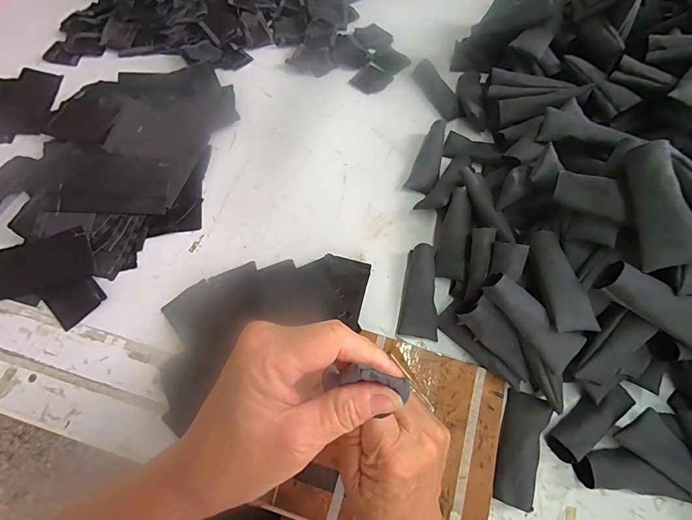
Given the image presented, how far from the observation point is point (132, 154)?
1.491 feet

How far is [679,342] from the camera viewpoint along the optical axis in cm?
34.1

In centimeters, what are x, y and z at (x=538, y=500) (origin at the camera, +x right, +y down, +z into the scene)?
(18.2, 22.7, 35.2)

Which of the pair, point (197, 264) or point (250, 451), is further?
point (197, 264)

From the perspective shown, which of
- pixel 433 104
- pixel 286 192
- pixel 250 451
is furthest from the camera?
pixel 433 104

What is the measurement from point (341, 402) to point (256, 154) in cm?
41.6

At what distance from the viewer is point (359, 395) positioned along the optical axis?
0.563ft

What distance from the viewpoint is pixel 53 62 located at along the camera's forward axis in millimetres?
554

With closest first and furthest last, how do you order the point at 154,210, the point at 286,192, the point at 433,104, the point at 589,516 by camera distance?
the point at 589,516
the point at 154,210
the point at 286,192
the point at 433,104

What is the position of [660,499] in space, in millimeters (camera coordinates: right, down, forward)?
(302, 230, 358)

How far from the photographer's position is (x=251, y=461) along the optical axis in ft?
0.515

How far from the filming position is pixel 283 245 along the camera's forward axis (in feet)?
1.471

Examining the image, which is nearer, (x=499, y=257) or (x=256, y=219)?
(x=499, y=257)

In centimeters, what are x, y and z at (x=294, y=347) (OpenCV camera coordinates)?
(-2.2, 3.8, 16.3)

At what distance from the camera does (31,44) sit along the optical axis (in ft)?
2.087

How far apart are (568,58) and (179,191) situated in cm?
51.5

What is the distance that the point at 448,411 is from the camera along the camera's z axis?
1.221 ft

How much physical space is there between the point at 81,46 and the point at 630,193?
29.23 inches

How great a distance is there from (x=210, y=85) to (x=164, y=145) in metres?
0.128

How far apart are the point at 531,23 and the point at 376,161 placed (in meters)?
0.277

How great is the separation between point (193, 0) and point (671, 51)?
66.0 centimetres

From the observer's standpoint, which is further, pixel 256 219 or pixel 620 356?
pixel 256 219

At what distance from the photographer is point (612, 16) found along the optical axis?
1.537 feet
